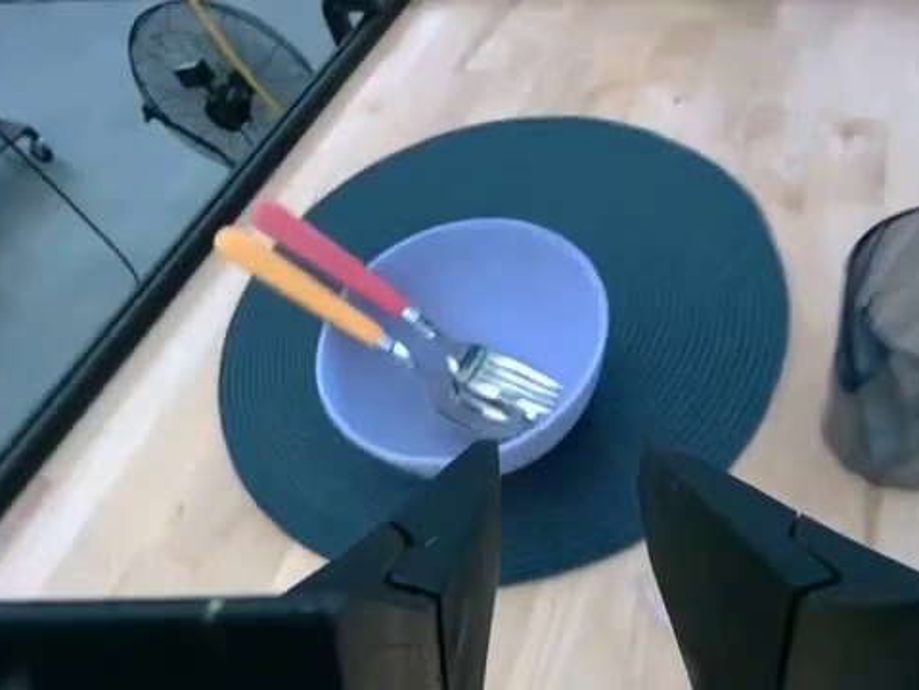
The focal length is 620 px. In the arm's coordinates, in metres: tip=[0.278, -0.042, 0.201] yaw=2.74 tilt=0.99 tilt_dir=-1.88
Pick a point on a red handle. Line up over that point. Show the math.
Red handle: at (326, 259)
Where the gripper would land: (596, 667)
Error right in the picture ≈ -0.122 m
Error up in the picture ≈ 0.182 m
Picture right, in the arm's axes = (cos(yaw), sin(yaw)) = (cos(2.74), sin(2.74)) = (-0.920, 0.391)
Picture up, in the arm's axes = (-sin(yaw), cos(yaw)) = (-0.391, -0.920)
Move = error right × picture right + error up × picture up = -0.122 × (-0.920, 0.391) + 0.182 × (-0.391, -0.920) = (0.041, -0.215) m
Target = tip + move = (0.278, -0.042) + (0.041, -0.215) = (0.319, -0.257) m
Distance to move = √(0.041² + (-0.215)²) = 0.219 m
Lined up already (within 0.02 m)? 0.219 ≥ 0.02, so no
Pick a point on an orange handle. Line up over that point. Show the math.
Orange handle: at (291, 286)
Where the gripper would land: (596, 667)
Error right in the picture ≈ -0.135 m
Error up in the picture ≈ 0.161 m
Picture right, in the arm's axes = (cos(yaw), sin(yaw)) = (cos(2.74), sin(2.74)) = (-0.920, 0.391)
Picture up, in the arm's axes = (-sin(yaw), cos(yaw)) = (-0.391, -0.920)
Move = error right × picture right + error up × picture up = -0.135 × (-0.920, 0.391) + 0.161 × (-0.391, -0.920) = (0.061, -0.201) m
Target = tip + move = (0.278, -0.042) + (0.061, -0.201) = (0.339, -0.243) m
Distance to move = √(0.061² + (-0.201)²) = 0.210 m
Lined up already (within 0.02 m)? 0.210 ≥ 0.02, so no
